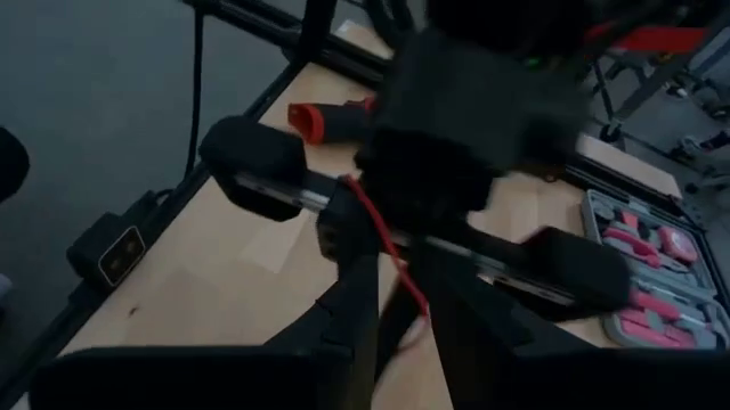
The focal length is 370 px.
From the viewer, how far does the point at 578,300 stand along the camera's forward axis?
0.152m

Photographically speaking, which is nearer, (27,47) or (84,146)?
(84,146)

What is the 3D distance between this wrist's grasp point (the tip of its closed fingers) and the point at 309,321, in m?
0.049

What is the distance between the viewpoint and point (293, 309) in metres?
0.357

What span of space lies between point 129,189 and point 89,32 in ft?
2.777

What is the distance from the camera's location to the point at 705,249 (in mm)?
594

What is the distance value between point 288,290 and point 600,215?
18.97 inches

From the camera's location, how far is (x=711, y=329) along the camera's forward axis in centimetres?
49.1

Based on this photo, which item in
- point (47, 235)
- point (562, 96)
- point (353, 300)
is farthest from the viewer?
point (47, 235)

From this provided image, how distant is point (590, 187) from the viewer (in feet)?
2.020

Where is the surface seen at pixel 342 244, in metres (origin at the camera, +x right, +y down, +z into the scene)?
(-0.011, 0.016, 0.157)

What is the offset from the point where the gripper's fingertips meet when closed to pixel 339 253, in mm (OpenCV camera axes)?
(-23, 2, 51)

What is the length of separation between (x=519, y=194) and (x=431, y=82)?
501mm

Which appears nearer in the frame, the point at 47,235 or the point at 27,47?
the point at 47,235

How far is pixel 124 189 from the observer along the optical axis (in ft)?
3.881

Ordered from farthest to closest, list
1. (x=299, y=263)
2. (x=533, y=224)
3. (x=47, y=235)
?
(x=47, y=235)
(x=533, y=224)
(x=299, y=263)

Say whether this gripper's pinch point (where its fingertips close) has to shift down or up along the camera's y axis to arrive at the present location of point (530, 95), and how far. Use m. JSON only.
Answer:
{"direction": "up", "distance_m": 0.053}

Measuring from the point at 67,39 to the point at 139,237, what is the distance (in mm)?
1676

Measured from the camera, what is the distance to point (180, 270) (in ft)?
1.131

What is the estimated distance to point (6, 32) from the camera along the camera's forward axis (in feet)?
4.568

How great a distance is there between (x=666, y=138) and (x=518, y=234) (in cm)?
297.3

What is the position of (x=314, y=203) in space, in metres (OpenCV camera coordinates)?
(-0.025, -0.002, 0.171)

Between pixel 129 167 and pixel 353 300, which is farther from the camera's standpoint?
pixel 129 167

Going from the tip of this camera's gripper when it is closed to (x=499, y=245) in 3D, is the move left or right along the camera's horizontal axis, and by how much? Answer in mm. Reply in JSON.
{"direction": "right", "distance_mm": 46}

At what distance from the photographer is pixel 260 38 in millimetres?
599

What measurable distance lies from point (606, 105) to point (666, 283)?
2513 mm

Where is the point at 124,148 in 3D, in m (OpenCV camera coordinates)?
(-0.841, -0.202, 1.267)
